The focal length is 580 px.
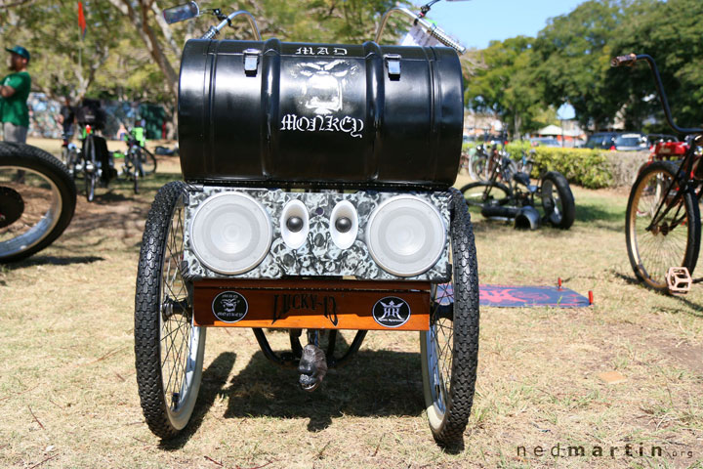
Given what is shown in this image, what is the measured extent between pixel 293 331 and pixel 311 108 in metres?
1.08

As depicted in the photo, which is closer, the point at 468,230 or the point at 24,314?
the point at 468,230

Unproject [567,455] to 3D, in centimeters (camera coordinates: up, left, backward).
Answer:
(-93, -91, -242)

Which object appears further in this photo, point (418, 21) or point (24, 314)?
point (24, 314)

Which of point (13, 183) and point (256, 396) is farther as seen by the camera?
point (13, 183)

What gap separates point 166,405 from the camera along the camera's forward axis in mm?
2199

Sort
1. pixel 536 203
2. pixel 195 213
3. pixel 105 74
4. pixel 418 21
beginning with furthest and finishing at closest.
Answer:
1. pixel 105 74
2. pixel 536 203
3. pixel 418 21
4. pixel 195 213

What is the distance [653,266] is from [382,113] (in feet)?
14.4

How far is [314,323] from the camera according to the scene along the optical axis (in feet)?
7.48

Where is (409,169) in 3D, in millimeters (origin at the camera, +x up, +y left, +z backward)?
(263, -235, -2334)

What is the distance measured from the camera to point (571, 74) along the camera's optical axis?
43281 millimetres

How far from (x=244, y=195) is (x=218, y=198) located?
4.0 inches

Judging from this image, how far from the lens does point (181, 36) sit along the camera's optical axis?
1631 cm

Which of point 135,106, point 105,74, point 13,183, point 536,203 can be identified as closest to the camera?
point 13,183

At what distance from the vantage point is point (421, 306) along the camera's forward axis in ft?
7.60

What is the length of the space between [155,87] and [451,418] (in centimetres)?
3621

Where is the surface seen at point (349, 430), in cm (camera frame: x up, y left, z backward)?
(-88, 1, -260)

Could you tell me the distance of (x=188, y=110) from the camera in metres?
2.20

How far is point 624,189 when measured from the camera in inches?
581

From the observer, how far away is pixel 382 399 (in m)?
2.96

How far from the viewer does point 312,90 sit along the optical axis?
7.33 feet

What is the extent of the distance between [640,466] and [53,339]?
323 centimetres

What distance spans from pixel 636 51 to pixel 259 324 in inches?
1449
